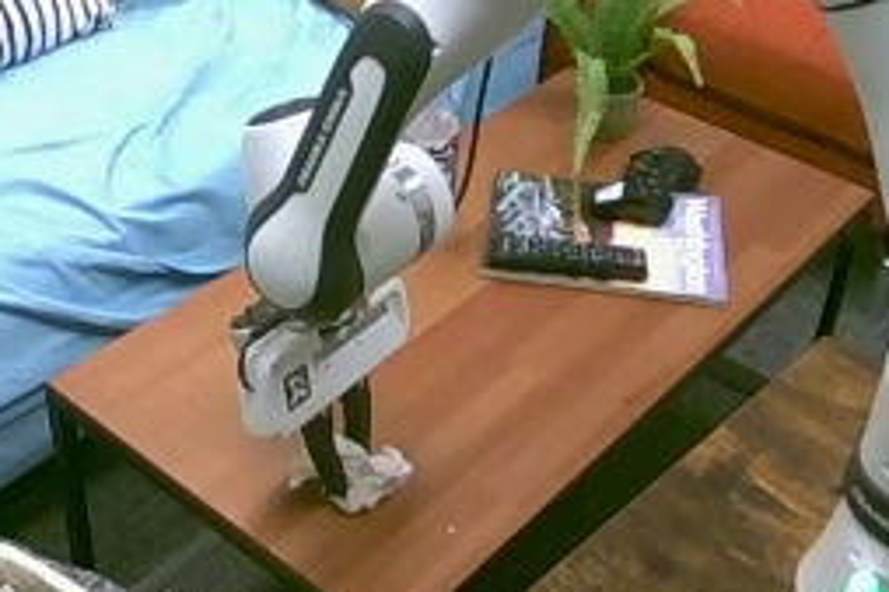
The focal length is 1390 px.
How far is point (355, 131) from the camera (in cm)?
93.3
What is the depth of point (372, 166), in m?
0.935
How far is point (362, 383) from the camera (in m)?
1.213
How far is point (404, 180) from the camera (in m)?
1.039
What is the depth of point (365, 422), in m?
1.223
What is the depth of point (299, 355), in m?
1.129
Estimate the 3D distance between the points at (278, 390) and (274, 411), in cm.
1.7
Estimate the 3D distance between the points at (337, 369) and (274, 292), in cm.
19.1
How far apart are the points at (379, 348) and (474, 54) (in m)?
0.374
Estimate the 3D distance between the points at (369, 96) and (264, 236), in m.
0.140
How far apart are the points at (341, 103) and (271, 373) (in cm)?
26.8
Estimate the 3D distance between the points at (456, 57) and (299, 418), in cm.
36.6
